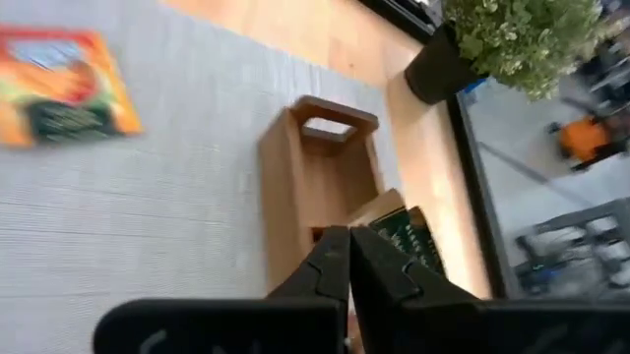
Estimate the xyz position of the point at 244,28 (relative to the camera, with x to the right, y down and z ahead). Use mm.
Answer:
(-68, -141, 297)

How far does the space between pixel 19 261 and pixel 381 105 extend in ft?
1.08

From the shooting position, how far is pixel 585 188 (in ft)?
9.85

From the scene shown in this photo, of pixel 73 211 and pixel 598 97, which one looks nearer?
pixel 73 211

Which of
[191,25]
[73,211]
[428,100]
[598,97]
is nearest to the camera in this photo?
[73,211]

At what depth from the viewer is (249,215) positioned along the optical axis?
220 mm

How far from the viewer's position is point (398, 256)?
0.08 metres

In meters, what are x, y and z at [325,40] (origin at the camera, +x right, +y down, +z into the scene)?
(0.009, -0.156, 0.362)

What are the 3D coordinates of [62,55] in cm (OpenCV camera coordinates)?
(-15.7, -7.5, 19.4)

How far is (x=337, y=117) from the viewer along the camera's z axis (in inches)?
8.69

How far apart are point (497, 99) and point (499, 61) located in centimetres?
286.9

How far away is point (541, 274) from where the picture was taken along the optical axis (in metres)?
1.46

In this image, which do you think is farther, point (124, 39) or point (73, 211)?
point (124, 39)

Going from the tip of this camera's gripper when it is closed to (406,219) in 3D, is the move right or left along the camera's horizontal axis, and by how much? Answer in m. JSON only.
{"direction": "right", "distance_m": 0.035}

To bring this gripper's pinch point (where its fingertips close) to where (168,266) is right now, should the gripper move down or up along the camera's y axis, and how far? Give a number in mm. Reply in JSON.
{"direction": "down", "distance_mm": 32}

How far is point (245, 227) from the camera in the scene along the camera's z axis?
214 mm

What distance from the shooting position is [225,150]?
0.23m

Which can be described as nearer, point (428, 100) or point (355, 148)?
point (355, 148)

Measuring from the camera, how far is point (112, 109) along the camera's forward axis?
0.20 metres

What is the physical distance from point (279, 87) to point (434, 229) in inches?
8.21

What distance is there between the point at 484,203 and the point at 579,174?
3.58 m

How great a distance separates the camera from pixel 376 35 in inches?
17.04

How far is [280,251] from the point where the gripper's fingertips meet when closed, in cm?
9.9

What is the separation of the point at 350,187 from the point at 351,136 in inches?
1.59

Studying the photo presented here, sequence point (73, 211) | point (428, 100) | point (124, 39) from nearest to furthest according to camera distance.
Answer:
point (73, 211) → point (124, 39) → point (428, 100)

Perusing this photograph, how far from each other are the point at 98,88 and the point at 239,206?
0.372ft

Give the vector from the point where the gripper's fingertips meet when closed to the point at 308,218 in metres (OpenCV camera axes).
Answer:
(-0.016, 0.005, 0.075)
